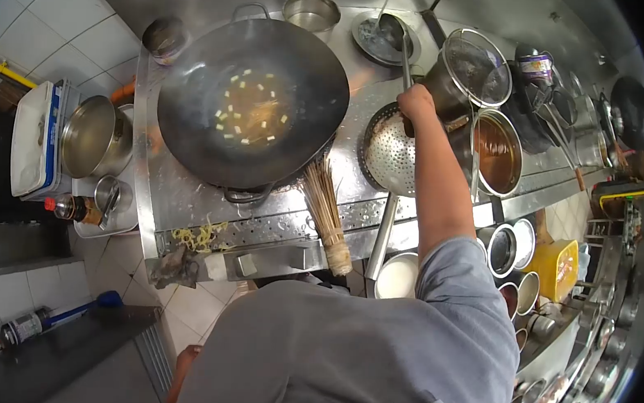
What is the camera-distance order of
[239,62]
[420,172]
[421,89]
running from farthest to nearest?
[239,62] > [421,89] > [420,172]

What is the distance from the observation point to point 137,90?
23.73 inches

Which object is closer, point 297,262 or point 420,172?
point 420,172

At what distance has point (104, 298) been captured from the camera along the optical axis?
1.116 meters

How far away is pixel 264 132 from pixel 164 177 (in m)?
0.338

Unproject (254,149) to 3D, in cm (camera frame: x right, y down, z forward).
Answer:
(-16.4, -12.7, 59.4)

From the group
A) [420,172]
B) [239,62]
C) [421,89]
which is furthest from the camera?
[239,62]

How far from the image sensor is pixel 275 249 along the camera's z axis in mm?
617

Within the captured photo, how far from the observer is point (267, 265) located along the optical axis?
61.8 cm

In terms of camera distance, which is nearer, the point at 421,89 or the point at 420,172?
the point at 420,172

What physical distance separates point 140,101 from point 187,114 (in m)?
0.302

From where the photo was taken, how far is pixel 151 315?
1.144m

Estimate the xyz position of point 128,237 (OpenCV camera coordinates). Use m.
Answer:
(-1.180, 0.225, 1.204)

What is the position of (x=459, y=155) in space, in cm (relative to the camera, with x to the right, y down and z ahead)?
(36.7, -11.9, 58.5)

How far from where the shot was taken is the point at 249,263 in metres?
0.608

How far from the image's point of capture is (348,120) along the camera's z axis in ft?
2.300

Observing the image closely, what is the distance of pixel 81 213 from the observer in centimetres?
48.3

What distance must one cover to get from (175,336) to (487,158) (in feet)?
5.860

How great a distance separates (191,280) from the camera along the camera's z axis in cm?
59.4

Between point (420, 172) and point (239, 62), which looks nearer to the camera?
point (420, 172)

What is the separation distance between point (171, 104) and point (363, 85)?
0.548m

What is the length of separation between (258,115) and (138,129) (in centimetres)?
40.6

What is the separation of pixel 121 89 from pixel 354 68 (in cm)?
109.5
